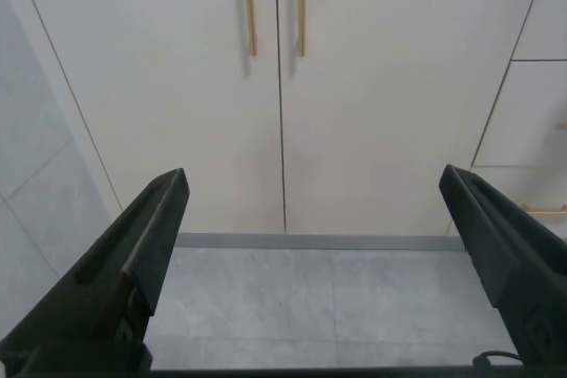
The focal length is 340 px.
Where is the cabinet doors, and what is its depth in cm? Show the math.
Position in the image: (276, 105)
Endpoints: (83, 116), (279, 116)
Apparent size = 279 - 83 = 196 px
Actual size: about 41.3 cm
Distance = focal length * actual size / apparent size = 340 * 41.3 / 196 = 71.6 cm
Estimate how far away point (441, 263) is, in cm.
96.7
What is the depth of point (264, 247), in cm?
102.1
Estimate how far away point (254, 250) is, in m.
1.028
